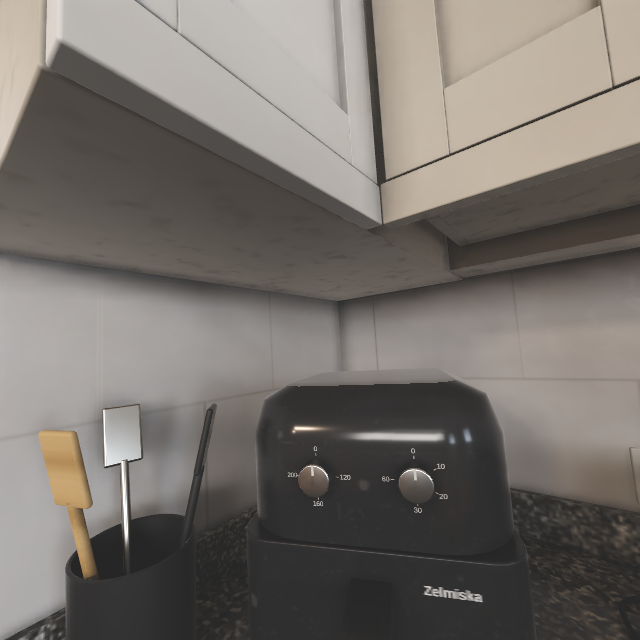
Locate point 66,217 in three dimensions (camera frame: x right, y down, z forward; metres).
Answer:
(-0.220, -0.089, 0.276)

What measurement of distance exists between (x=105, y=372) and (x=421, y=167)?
45.1 centimetres

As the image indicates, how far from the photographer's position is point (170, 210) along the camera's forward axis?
274mm

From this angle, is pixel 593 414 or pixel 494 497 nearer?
pixel 494 497

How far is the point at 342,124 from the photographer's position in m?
0.29

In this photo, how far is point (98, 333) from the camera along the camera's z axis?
0.41 metres

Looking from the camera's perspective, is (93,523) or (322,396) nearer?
(322,396)

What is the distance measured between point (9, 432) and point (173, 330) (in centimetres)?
21.2

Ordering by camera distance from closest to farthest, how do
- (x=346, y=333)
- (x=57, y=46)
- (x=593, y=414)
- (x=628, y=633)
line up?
1. (x=57, y=46)
2. (x=628, y=633)
3. (x=593, y=414)
4. (x=346, y=333)

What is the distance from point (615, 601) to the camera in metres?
0.42

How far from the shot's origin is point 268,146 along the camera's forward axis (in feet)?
0.69

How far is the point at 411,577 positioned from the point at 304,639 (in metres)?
0.12

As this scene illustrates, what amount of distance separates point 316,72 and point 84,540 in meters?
0.46

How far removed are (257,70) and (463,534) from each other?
1.274ft

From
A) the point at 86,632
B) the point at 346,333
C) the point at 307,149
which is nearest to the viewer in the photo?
the point at 307,149

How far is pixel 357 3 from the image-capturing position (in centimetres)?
34.4

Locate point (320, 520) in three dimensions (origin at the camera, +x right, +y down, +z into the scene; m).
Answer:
(0.000, 0.188, 0.299)

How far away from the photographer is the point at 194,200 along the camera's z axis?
259mm

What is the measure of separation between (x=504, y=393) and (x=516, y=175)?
46.9cm

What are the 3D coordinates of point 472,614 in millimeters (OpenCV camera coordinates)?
(125, 242, 262)

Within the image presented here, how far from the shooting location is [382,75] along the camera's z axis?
0.34 meters

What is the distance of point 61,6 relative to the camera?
126 millimetres
